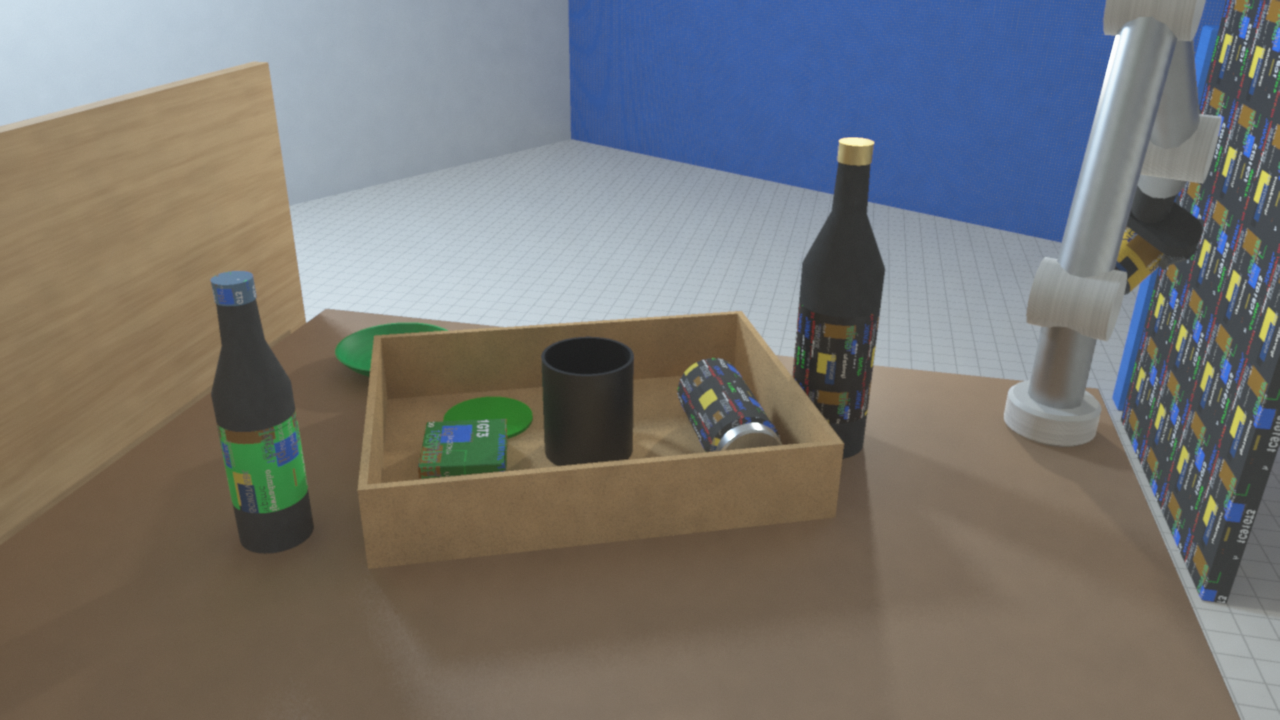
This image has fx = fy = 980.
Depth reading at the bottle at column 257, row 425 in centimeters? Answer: 76 cm
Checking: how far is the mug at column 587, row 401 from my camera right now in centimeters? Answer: 89 cm
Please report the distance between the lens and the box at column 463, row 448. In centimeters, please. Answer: 91 cm
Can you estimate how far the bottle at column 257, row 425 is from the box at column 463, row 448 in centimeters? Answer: 20 cm
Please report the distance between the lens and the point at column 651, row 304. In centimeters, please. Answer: 298 cm
